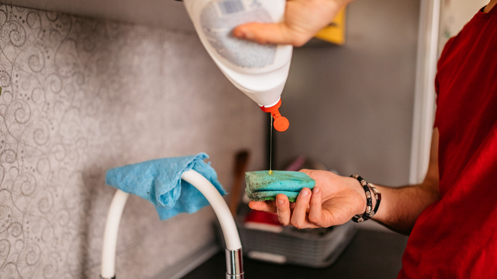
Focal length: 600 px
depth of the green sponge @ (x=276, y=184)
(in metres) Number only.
0.77
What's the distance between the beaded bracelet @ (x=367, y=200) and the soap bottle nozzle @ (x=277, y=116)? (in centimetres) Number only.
23
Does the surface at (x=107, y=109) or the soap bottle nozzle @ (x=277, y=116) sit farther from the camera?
surface at (x=107, y=109)
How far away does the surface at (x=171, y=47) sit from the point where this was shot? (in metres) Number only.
1.09
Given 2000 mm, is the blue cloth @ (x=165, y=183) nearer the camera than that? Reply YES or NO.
YES.
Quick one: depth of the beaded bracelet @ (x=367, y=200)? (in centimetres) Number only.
89
